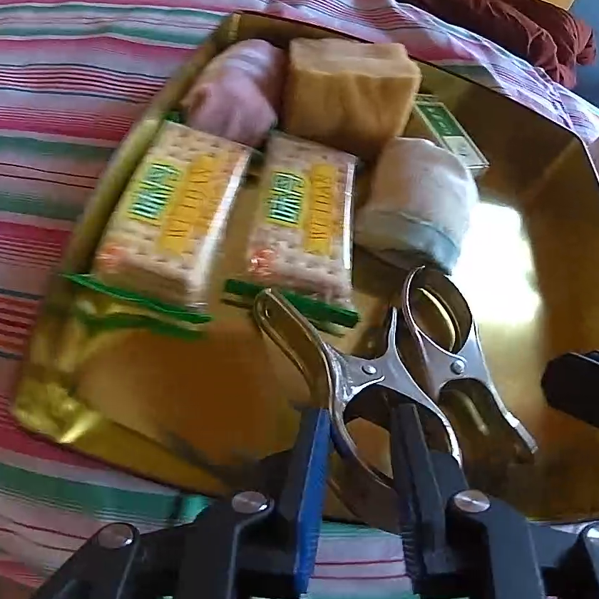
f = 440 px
Question: Is the metal clamp supposed to come closer to the camera or go farther from the camera to get to the gold tray at (553, 331)?
Answer: farther

Question: Given that the pink roll at (236, 88) won't move, must the tan block at (350, 95) go left or right to reach it?
Answer: left

Question: Which direction, right or left, would a robot push the tan block at (350, 95) to get it to the gold tray at (553, 331)?
Answer: right

Question: Does the white sock roll at (418, 202) come in wider than 100 mm? True or false?
Answer: false

Question: Given that the white sock roll at (418, 202) won't move, must the pink roll at (236, 88) go left or right to reach it?
Answer: right

Question: one word, left or right: which side of the metal clamp is the gold tray at (553, 331) on in the picture?
Answer: right

Question: Along the camera's depth axis, is the metal clamp closer or farther than the tan block at (350, 95)?
Answer: closer

Question: Down or up: in the picture, where is the tan block at (350, 95) compared with the white sock roll at (418, 202)?
Answer: up

